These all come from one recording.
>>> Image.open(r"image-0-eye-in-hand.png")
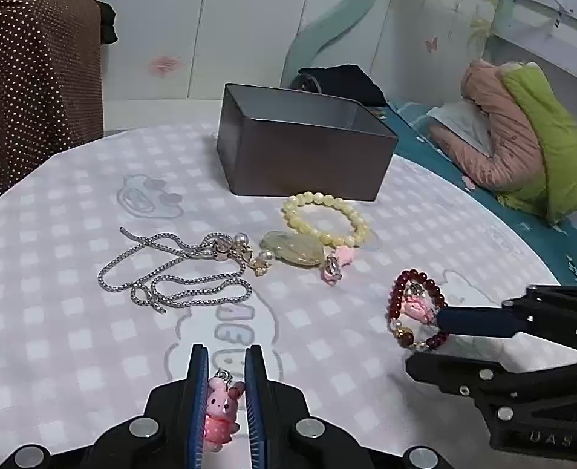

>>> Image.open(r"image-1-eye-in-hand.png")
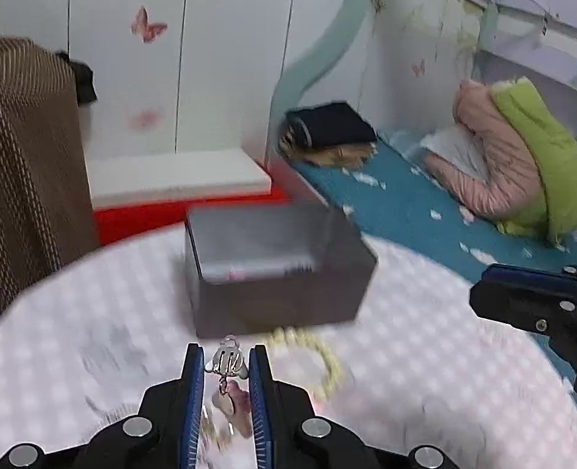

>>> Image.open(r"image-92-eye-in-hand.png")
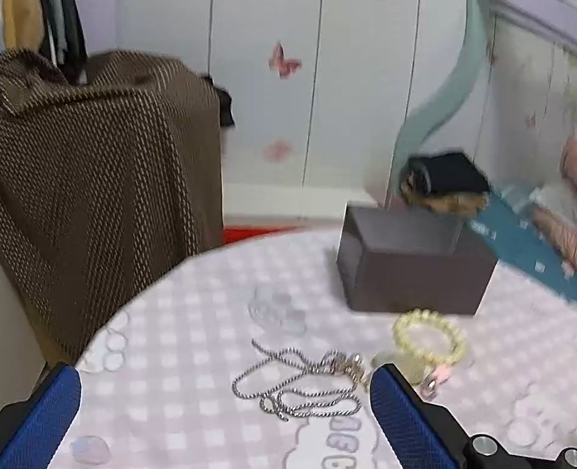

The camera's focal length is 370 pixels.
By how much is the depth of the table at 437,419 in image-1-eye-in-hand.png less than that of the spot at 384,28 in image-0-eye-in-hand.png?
120.3 centimeters
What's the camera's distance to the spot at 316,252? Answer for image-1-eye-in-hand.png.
~29.1 centimeters
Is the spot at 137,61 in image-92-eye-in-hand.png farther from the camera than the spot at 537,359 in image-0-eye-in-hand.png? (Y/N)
Y
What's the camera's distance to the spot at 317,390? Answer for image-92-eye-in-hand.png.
~25.2 centimeters
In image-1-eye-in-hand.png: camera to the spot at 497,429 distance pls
~24.6 centimeters
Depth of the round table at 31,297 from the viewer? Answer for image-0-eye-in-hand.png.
~17.3 centimeters
